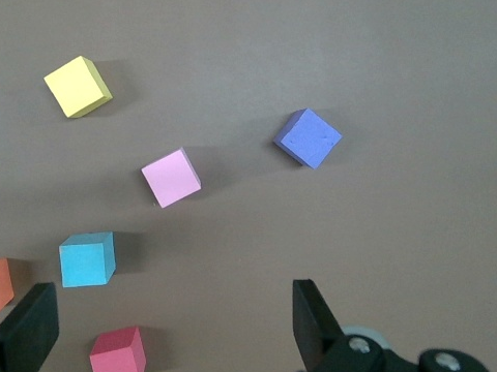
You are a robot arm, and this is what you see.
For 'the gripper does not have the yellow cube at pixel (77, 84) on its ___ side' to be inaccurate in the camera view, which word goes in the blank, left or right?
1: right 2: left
2
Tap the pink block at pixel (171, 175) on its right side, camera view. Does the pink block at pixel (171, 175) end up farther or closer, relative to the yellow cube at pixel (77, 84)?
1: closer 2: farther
1
